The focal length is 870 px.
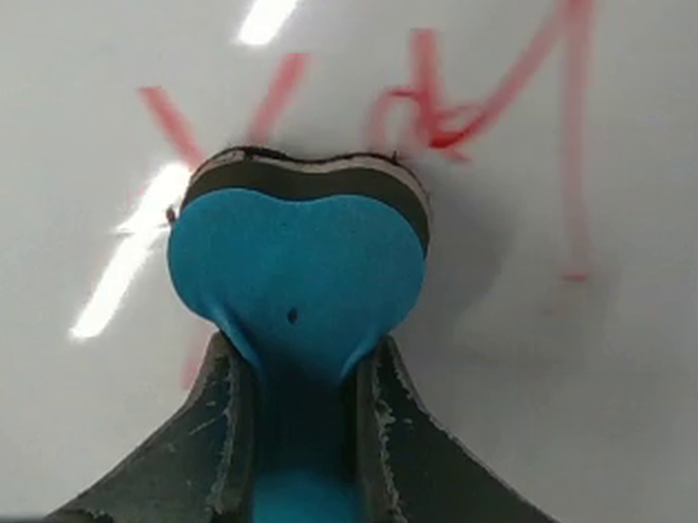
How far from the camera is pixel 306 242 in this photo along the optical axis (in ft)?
0.391

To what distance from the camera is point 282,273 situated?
0.120m

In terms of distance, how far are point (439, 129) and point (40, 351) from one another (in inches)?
3.42

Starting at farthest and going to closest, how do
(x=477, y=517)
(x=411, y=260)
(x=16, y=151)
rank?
(x=16, y=151) > (x=411, y=260) > (x=477, y=517)

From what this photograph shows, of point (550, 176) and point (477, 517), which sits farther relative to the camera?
point (550, 176)

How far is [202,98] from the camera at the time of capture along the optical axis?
137mm

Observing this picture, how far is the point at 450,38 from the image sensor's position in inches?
5.03

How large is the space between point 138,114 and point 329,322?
0.048m

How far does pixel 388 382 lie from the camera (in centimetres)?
12.2

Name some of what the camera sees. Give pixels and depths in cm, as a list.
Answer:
- blue heart-shaped eraser (295, 264): 12.0 cm

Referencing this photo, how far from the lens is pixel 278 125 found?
137mm

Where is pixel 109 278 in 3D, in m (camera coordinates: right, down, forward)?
(-0.043, 0.003, 0.154)

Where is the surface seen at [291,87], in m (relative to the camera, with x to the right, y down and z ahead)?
(-0.009, -0.027, 0.134)

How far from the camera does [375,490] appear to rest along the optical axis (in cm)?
9.0

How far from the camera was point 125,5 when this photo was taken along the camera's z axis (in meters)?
0.132

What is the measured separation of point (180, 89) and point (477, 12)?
48 mm

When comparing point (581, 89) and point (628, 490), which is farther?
point (628, 490)

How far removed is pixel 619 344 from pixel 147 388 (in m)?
0.085
